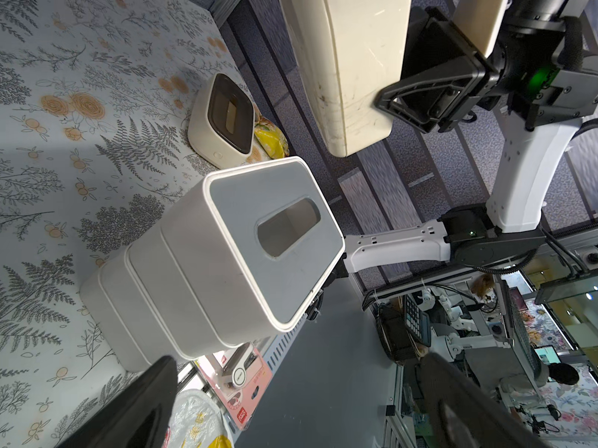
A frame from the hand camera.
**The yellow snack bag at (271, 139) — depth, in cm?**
about 68.1 cm

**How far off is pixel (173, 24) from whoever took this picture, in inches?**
about 23.5 in

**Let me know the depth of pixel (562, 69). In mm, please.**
about 253 mm

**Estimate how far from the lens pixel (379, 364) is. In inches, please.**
about 31.2 in

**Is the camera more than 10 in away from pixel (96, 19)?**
yep

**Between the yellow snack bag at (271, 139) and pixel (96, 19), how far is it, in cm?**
about 39.2 cm

